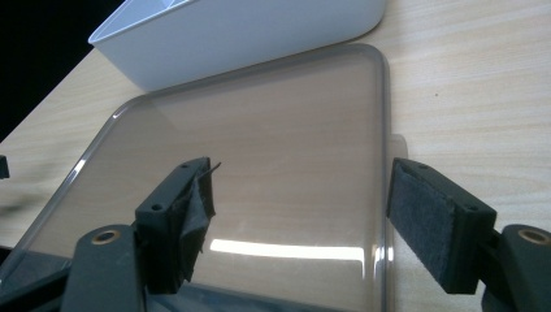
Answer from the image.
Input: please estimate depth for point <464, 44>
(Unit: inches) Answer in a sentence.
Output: That's 7.6 inches.
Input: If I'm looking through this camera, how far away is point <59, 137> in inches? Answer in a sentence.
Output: I'd say 15.3 inches.
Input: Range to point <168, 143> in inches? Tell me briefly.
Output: 10.6 inches or so.
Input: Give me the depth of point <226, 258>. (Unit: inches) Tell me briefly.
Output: Maybe 6.6 inches.
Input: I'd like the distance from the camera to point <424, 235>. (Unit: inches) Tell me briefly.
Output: 3.1 inches.
